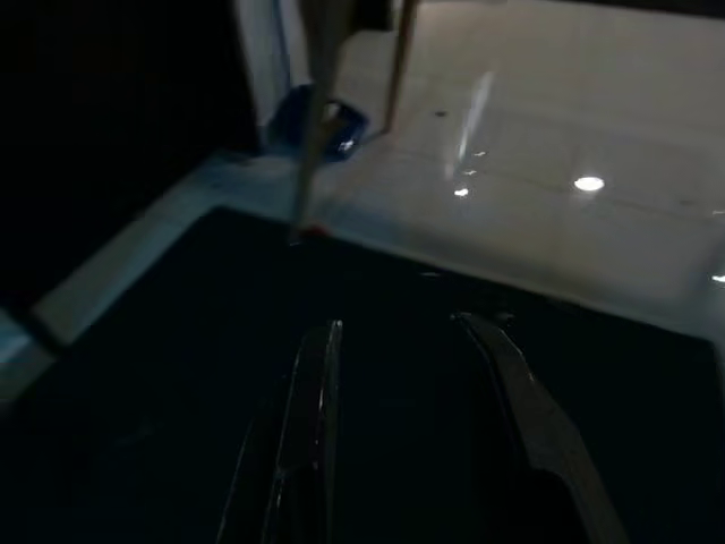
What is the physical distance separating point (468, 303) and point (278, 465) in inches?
37.87

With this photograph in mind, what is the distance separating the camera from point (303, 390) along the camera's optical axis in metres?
0.081

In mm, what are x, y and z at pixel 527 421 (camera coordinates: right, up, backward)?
(26, -24, -72)

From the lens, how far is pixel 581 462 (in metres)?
0.067

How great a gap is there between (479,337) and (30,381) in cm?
107.5

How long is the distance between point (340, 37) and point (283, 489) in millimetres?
892

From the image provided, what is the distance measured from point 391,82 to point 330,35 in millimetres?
553

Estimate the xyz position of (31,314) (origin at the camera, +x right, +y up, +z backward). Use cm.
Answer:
(-62.9, -9.1, -86.7)

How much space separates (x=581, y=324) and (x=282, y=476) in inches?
39.98

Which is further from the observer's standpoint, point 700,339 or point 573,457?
point 700,339

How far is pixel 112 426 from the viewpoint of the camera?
852 millimetres

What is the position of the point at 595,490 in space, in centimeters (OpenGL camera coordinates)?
(3.2, -3.1, -6.4)

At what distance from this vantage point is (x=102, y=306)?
39.99 inches

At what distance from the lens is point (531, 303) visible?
99.8 cm

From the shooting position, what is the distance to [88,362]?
3.056 ft

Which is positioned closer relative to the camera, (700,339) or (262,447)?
(262,447)

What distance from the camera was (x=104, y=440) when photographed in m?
0.836

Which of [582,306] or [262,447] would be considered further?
[582,306]

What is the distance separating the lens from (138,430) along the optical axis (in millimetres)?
846

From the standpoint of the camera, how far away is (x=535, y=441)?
0.068 meters

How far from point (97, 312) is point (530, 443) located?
1.119 meters
